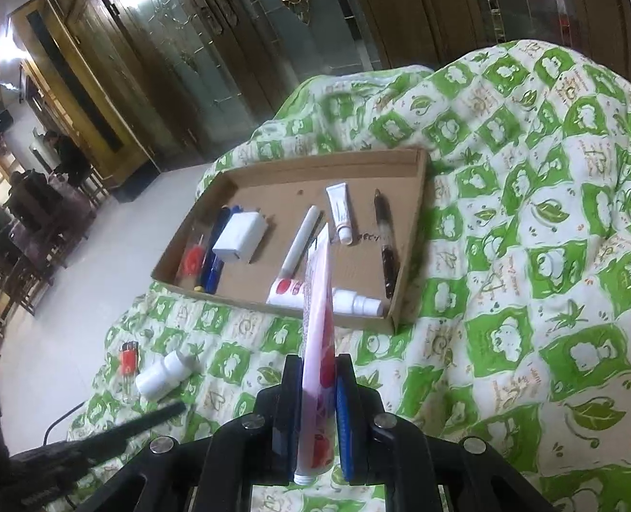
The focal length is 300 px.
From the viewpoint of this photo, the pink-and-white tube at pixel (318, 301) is 4 in away.
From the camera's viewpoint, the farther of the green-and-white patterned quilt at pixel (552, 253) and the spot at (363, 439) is the green-and-white patterned quilt at pixel (552, 253).
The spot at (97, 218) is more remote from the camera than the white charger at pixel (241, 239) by 87 in.
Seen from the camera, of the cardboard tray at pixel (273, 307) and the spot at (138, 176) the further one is the spot at (138, 176).
